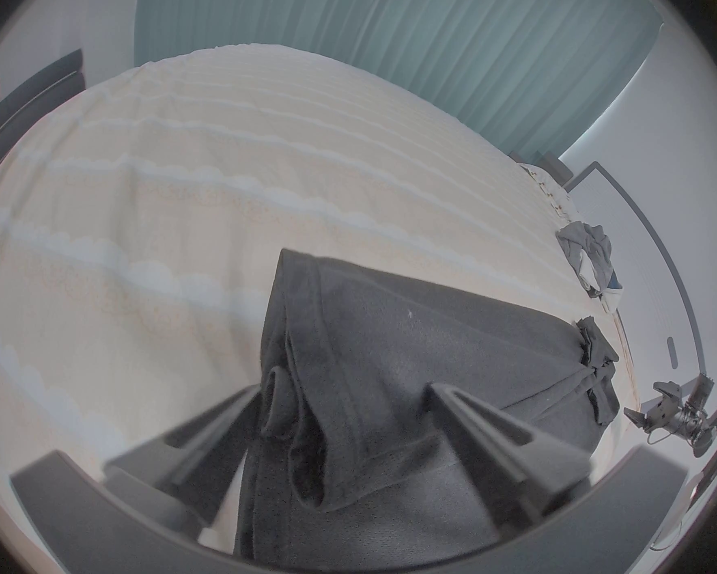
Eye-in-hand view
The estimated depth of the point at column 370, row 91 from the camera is 16.4in.
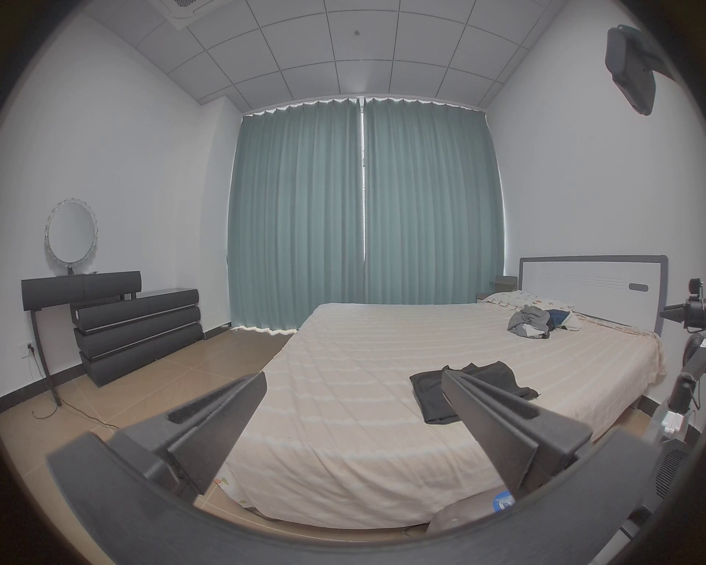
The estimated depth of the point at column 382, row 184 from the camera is 75.3in.
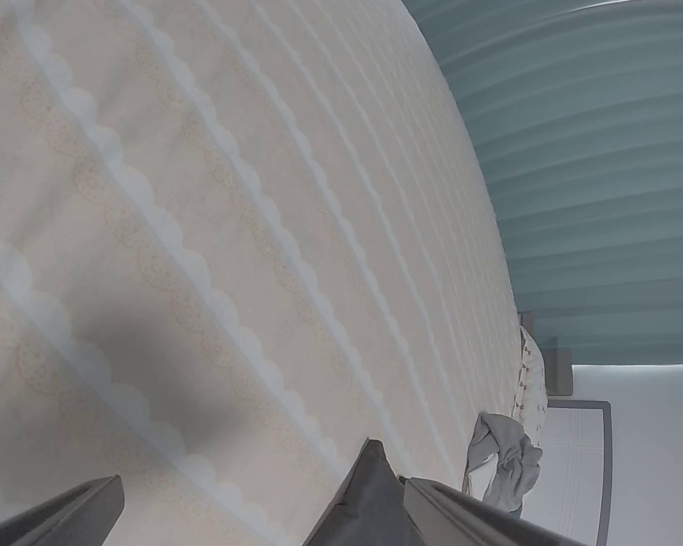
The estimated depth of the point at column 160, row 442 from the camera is 4.7in.
